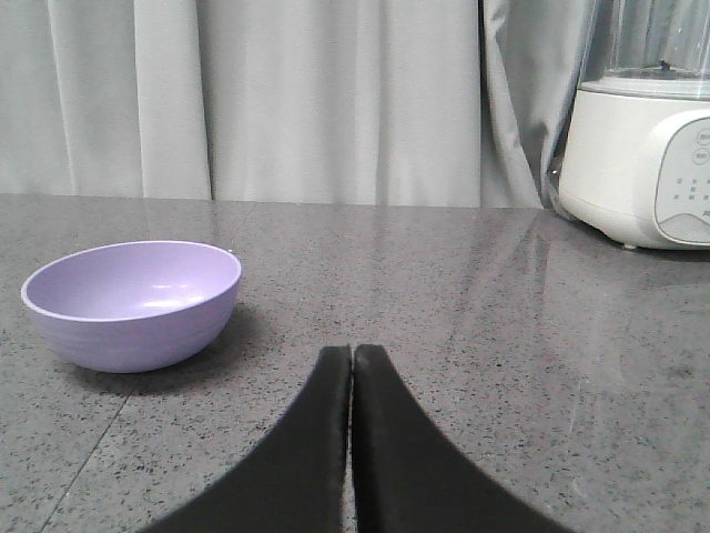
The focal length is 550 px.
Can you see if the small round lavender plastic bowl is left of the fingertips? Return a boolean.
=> true
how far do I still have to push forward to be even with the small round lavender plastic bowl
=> 27 cm
